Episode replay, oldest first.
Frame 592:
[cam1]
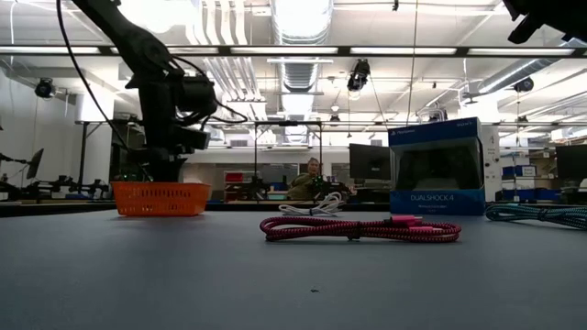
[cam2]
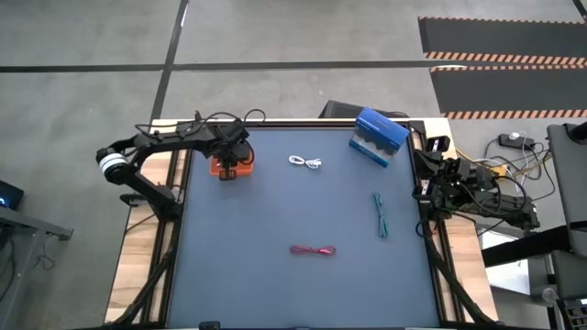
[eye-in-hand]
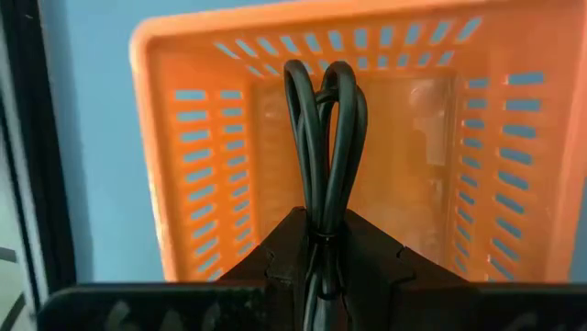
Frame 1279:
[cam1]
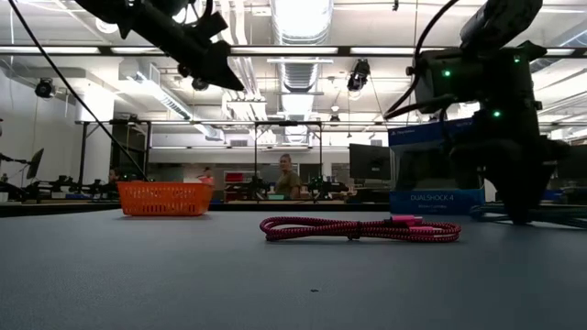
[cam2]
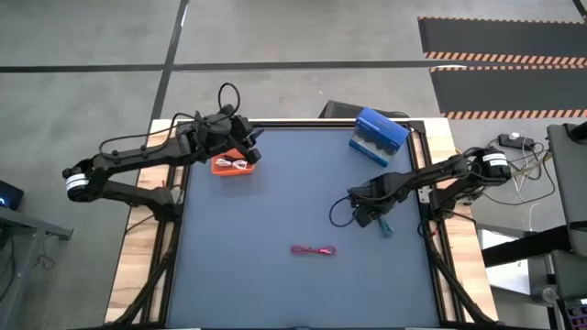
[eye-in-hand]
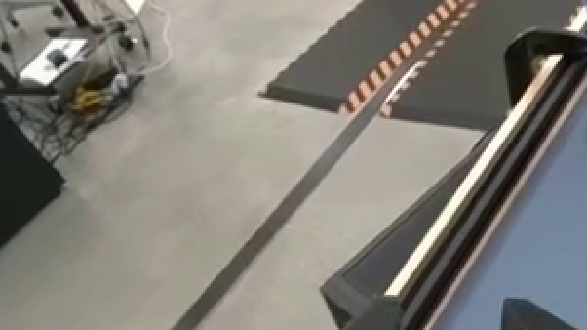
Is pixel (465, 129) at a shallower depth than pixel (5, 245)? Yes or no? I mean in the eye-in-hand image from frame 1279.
yes
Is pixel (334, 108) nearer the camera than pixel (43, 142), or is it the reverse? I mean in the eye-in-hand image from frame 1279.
I'd say pixel (334, 108).
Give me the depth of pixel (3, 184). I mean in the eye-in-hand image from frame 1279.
2.861 m, roughly.
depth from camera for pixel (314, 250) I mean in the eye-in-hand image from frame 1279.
I'd say 2.053 m.
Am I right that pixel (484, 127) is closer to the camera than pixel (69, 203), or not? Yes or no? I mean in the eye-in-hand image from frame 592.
yes
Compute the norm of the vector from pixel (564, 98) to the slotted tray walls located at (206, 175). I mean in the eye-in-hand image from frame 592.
I get 0.104 m.
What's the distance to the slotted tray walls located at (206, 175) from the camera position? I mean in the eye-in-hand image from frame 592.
It's roughly 0.109 m from the lens.
